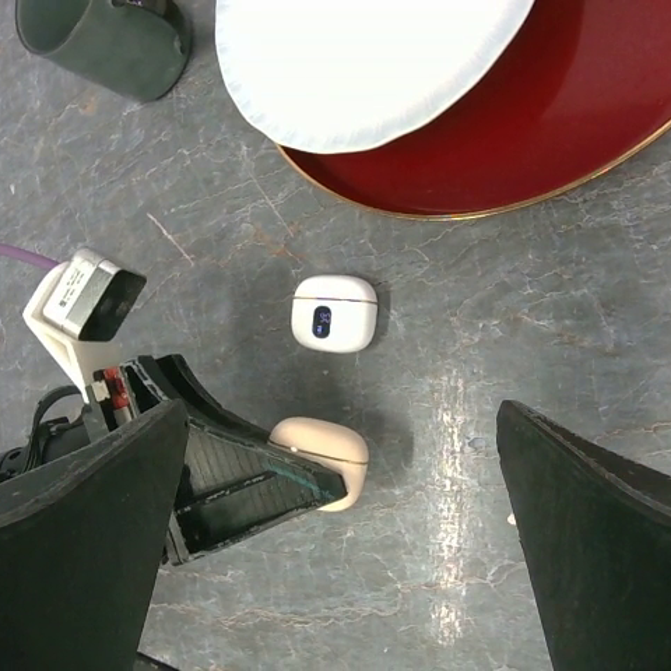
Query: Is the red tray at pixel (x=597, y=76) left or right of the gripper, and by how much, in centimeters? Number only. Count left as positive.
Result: -12.6
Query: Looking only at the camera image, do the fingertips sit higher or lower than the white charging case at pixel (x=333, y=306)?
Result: lower
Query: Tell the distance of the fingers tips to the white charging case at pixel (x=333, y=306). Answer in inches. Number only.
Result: 6.6
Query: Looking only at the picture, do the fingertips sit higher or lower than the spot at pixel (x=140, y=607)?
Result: higher
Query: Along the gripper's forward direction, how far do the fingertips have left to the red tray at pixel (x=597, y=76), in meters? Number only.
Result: 0.190
